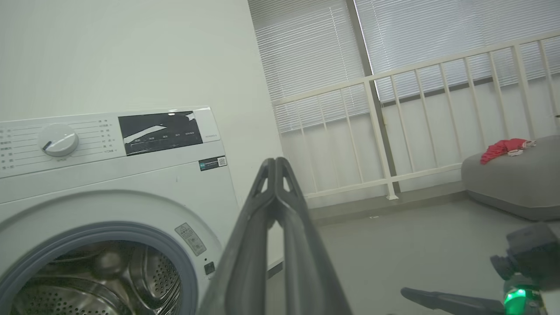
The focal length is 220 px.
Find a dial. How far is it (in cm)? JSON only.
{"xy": [59, 140], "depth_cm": 35.2}
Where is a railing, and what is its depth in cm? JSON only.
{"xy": [320, 193], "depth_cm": 192.1}
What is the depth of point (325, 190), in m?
1.911
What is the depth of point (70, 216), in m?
0.361
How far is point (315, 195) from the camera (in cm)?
195.1
